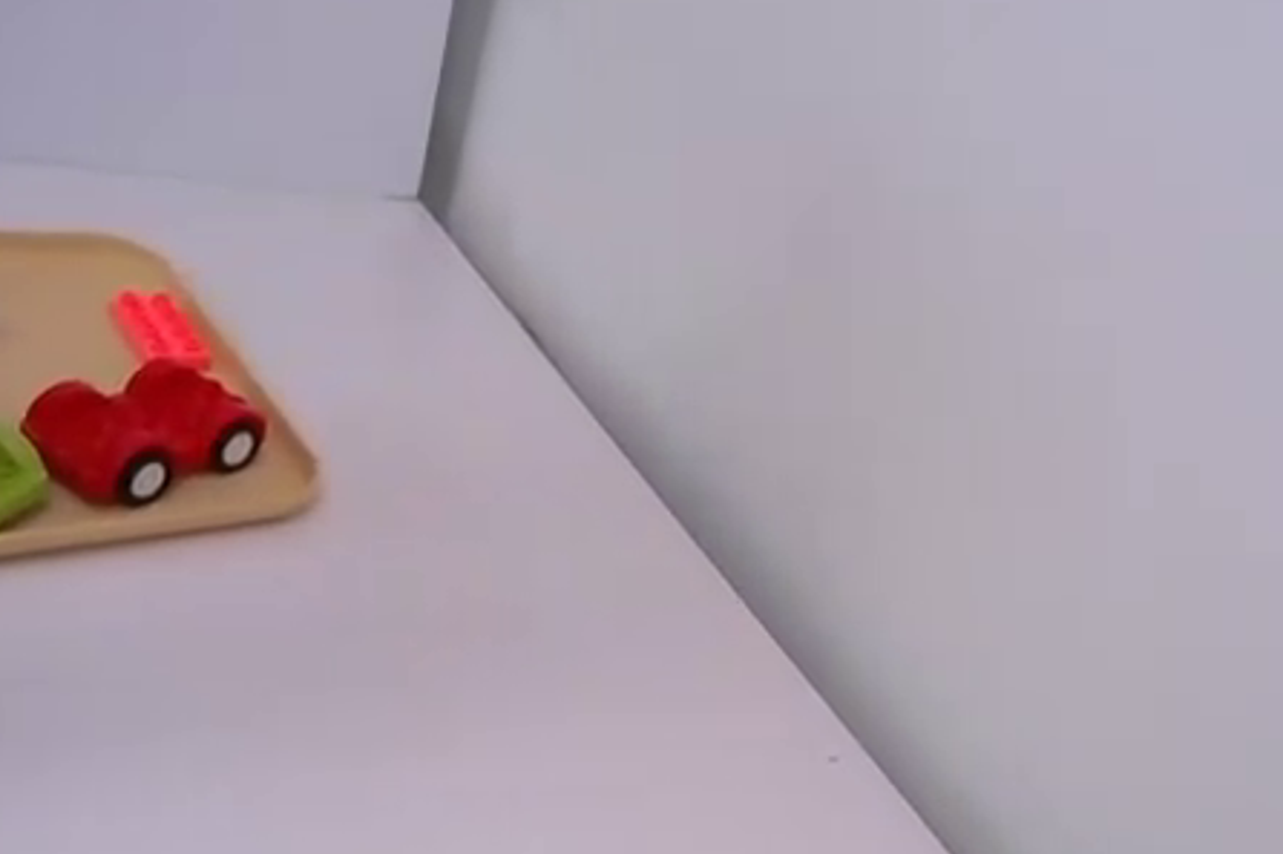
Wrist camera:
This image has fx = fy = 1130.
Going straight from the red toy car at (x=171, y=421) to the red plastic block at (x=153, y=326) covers 11.2 cm.
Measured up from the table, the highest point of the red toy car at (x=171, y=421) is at 3.4 cm.
